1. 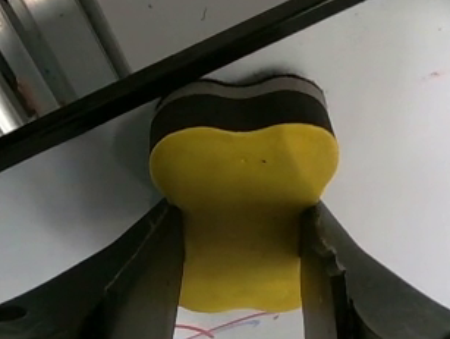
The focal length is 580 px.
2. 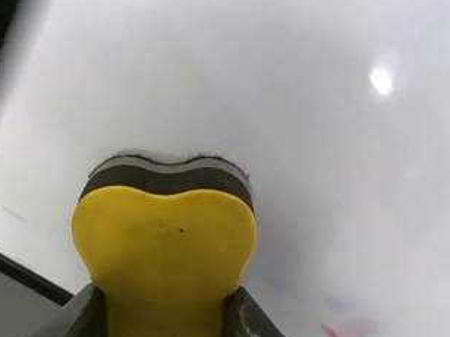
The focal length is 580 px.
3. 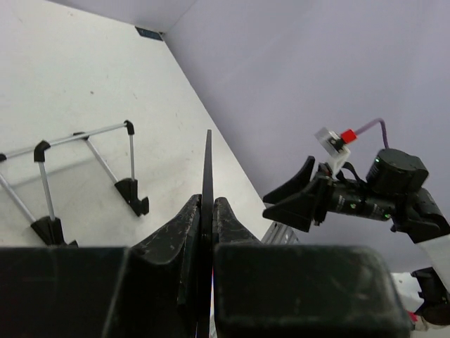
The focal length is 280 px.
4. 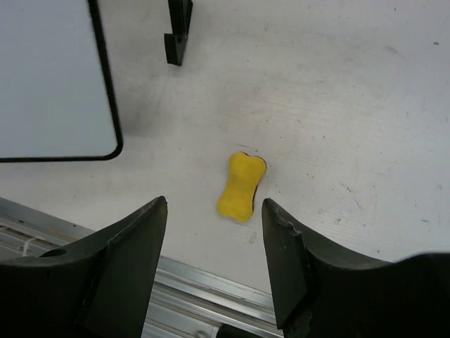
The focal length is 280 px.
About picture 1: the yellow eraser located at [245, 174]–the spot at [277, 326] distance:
0.121 m
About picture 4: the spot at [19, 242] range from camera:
0.390 m
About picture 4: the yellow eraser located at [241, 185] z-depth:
0.298 m
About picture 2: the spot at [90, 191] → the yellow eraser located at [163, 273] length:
0.025 m
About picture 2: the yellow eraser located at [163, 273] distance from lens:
0.129 m
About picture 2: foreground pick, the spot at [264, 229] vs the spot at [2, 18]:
the spot at [264, 229]
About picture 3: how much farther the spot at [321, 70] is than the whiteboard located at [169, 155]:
0.116 m
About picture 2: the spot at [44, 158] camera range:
0.135 m
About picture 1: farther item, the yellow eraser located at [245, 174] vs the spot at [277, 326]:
the spot at [277, 326]
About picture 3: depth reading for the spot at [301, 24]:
0.737 m
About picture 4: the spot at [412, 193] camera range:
0.279 m
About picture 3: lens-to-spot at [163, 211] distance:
0.537 m
